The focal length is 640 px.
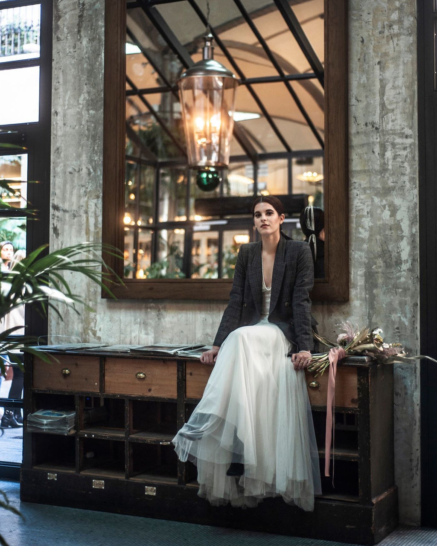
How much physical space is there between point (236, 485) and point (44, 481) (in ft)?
4.49

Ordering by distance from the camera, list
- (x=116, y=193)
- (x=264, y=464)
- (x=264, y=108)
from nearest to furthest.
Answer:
(x=264, y=464), (x=116, y=193), (x=264, y=108)

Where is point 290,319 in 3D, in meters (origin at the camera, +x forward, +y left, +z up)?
(3.68, -0.41, -0.27)

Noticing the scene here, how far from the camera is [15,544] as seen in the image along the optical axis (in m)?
3.33

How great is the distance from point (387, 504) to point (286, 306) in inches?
47.4

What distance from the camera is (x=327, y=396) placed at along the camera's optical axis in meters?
3.38

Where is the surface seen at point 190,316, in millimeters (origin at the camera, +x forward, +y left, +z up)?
(4234, 184, -288)

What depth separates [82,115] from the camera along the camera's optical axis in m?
4.60

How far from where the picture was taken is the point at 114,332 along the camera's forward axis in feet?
14.5

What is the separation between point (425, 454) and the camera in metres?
3.68

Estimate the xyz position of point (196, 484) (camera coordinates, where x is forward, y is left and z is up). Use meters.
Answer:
(3.65, 0.12, -1.20)

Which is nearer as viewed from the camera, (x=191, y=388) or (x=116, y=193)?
(x=191, y=388)

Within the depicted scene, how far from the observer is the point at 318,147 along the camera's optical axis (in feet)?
31.8

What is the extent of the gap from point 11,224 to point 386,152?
2.77m

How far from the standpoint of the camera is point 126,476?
3832mm

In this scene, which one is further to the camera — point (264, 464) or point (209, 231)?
point (209, 231)

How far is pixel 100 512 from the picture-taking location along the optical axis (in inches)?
152

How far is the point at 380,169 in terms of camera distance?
379 cm

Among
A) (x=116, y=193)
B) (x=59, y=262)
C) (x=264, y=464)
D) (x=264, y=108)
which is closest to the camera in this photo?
(x=59, y=262)

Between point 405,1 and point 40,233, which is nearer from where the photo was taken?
point 405,1

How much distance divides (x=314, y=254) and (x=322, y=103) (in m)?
4.59

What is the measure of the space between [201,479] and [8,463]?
1928 millimetres

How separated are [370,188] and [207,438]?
68.1 inches
